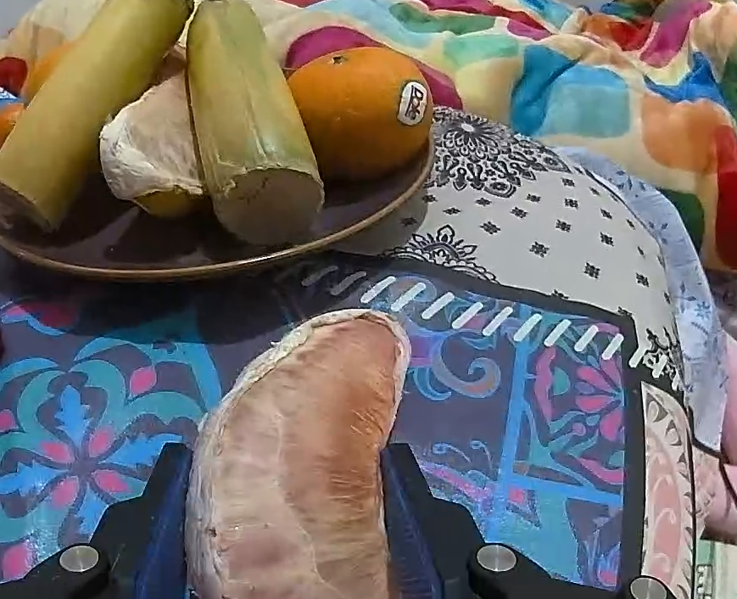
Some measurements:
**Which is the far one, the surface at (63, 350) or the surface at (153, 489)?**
The surface at (63, 350)

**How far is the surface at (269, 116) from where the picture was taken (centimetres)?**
15.1 cm

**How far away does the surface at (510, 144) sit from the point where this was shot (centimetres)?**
24.4 cm

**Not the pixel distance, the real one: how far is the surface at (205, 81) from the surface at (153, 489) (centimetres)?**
13.5 cm

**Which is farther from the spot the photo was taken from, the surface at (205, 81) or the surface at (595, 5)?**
The surface at (595, 5)

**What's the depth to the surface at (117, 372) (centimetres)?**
13.8 cm

